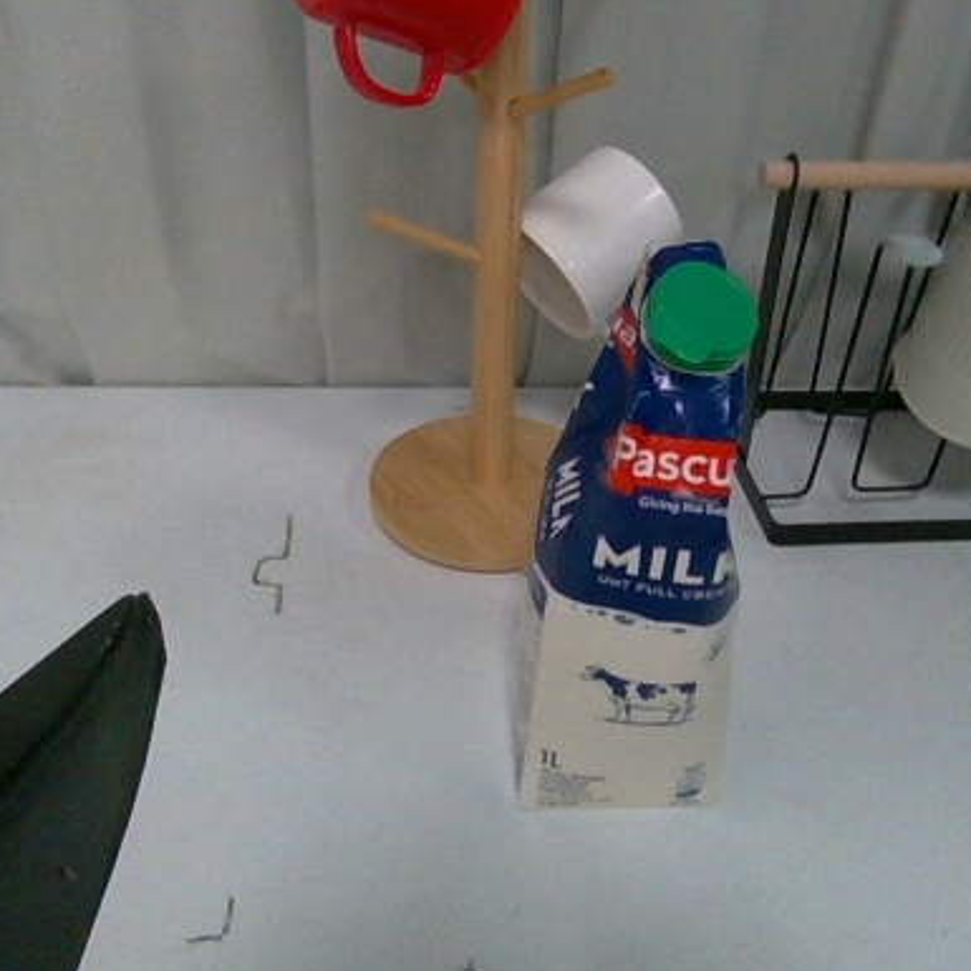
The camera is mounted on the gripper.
Fingertips to the milk at <641, 530>: how far in centimeters? Something like 20.6 cm.
